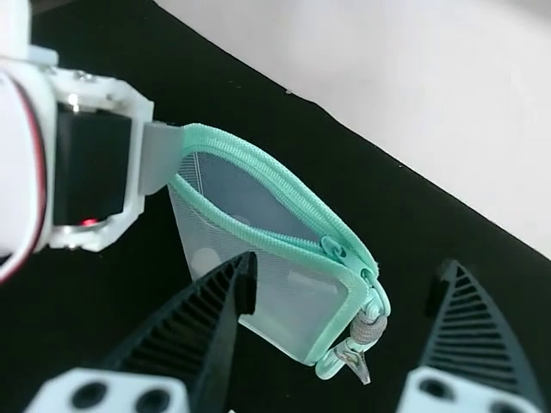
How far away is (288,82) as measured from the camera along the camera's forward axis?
0.51 m

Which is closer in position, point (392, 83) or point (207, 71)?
point (392, 83)

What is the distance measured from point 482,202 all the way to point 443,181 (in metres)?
0.05

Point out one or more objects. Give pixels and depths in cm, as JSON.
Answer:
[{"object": "white wall", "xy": [448, 103], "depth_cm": 38.3}]

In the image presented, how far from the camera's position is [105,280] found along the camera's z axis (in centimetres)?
36.9

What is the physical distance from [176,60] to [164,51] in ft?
0.09

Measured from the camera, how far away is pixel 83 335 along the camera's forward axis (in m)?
0.34

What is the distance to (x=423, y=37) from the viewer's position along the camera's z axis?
35.4 centimetres

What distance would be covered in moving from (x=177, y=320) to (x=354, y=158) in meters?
0.42

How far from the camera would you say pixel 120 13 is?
24.55 inches

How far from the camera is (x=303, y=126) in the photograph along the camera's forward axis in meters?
0.52

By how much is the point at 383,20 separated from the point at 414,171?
190mm

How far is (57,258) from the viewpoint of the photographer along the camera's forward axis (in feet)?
1.23

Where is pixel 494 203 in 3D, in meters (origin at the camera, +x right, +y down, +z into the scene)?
(0.231, -0.004, 0.429)

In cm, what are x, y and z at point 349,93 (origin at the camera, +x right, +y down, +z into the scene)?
(7.5, -13.2, 45.3)

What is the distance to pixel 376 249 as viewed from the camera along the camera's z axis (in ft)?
1.38
